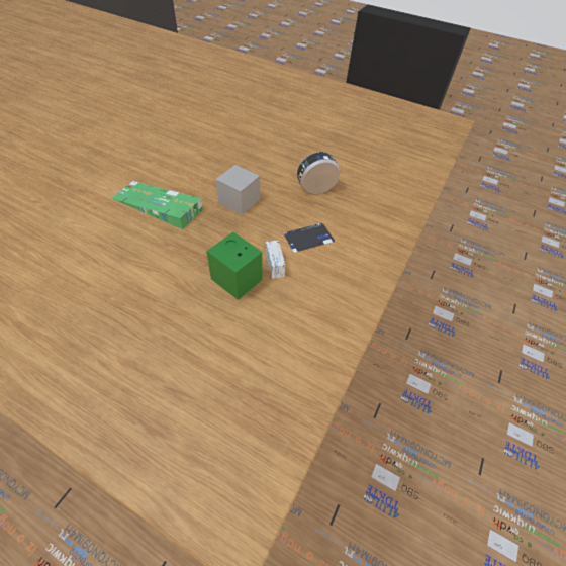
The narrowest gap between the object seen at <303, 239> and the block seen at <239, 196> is 3.7 inches.
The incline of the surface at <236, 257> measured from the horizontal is 3 deg.
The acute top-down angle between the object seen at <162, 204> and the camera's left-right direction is 28 deg.
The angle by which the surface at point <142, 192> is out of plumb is 81 deg.
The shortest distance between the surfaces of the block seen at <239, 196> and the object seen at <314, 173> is 3.3 inches.
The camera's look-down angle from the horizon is 52 deg.
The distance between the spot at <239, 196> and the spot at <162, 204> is 6.0 inches.
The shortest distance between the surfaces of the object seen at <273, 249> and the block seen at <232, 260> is 0.7 inches.
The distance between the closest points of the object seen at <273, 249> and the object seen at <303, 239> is 1.1 inches.
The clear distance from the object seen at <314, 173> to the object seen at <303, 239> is 3.3 inches.
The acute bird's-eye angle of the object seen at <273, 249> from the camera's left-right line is 78 deg.
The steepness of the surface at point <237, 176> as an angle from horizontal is 0 deg.
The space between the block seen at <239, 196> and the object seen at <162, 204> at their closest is 1.4 inches.
